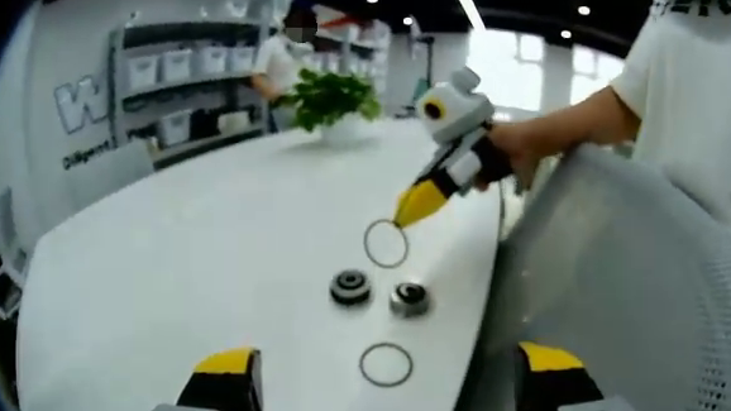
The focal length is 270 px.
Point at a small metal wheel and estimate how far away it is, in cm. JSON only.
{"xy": [352, 288], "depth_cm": 26.5}
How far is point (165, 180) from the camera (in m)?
0.687
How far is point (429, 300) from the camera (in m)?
0.253
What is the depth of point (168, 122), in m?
1.564
